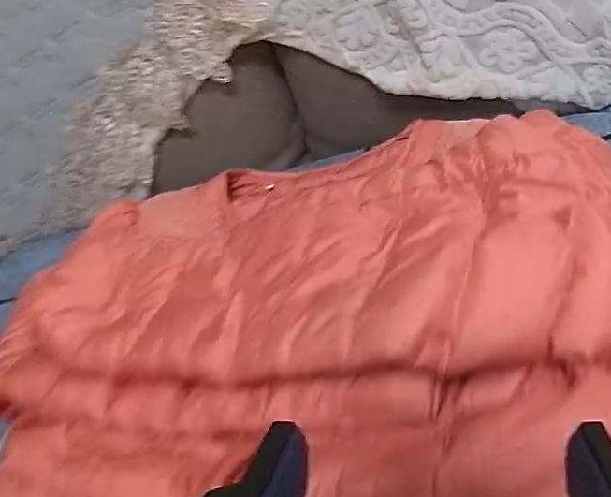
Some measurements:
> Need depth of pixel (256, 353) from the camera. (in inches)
It's about 11.5 in away.
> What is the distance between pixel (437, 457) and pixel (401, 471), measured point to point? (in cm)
Close to 1.7 cm.
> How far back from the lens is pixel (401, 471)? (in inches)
Somewhere near 9.2 in.
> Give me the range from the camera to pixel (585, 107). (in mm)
443 mm.
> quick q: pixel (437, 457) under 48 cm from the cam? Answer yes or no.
Yes.
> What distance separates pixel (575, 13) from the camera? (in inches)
It's 16.3 in away.
